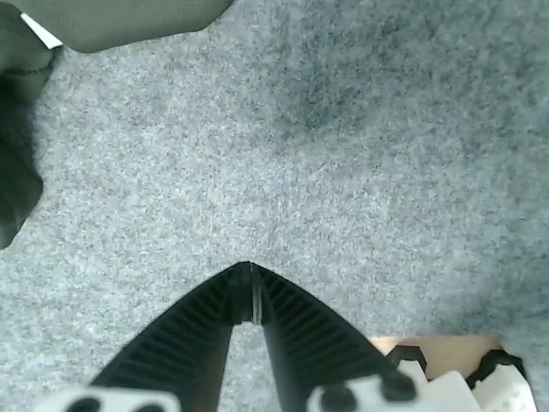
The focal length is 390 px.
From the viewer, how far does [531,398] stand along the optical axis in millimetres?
203

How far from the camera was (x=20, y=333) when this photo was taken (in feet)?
0.694

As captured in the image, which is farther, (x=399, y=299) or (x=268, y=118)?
(x=399, y=299)

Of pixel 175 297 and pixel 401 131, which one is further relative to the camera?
pixel 175 297

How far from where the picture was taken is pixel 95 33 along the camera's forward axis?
136 millimetres

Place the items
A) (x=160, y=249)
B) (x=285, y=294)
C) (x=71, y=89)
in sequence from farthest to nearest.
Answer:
1. (x=160, y=249)
2. (x=71, y=89)
3. (x=285, y=294)

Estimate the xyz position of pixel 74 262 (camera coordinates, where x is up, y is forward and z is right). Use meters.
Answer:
(-0.028, 0.196, -0.100)

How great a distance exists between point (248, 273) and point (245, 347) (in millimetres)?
104

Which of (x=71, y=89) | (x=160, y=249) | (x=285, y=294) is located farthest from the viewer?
(x=160, y=249)

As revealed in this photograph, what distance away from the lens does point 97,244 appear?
0.192 m

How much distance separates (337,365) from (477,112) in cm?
13.4

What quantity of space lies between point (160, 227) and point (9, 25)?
0.322ft

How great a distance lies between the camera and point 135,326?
21.1 centimetres

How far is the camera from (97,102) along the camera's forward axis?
6.58 inches

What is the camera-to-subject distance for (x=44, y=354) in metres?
0.217

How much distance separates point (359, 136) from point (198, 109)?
0.235 feet

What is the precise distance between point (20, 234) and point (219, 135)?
111 mm

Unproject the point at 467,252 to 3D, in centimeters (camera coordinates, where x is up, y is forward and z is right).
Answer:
(-2.2, 19.1, 9.6)

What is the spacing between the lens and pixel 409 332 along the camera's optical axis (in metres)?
0.205

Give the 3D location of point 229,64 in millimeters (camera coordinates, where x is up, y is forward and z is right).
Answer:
(59, 161, -18)

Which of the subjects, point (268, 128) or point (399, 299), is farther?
point (399, 299)

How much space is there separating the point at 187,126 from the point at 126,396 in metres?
0.120

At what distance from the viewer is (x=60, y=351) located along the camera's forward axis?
0.216 meters
